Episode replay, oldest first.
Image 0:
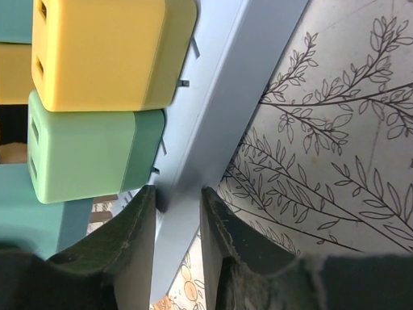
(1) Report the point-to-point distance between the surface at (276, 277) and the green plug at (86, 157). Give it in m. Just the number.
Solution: 0.095
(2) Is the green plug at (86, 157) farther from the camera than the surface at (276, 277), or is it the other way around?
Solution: green plug at (86, 157)
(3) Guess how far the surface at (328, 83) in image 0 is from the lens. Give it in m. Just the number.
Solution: 0.109
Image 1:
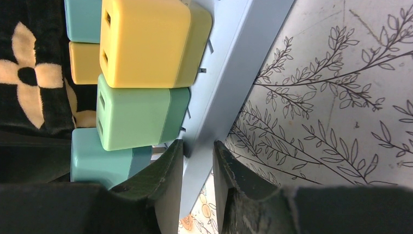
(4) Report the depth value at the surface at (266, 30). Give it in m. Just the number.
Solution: 0.108
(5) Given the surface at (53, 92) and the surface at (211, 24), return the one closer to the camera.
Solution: surface at (211, 24)
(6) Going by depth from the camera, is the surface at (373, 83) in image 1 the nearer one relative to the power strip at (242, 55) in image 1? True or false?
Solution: True
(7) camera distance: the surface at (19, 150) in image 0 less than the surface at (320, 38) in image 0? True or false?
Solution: False
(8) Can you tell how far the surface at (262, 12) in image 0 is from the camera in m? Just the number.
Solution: 0.101
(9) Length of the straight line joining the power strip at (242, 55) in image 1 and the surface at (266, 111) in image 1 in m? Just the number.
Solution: 0.034
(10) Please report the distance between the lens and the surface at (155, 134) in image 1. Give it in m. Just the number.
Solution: 0.137
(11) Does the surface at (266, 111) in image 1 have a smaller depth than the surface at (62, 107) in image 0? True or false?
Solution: False
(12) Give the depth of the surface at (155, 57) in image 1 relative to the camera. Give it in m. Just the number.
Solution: 0.105
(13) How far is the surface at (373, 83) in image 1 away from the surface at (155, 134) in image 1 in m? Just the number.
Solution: 0.106
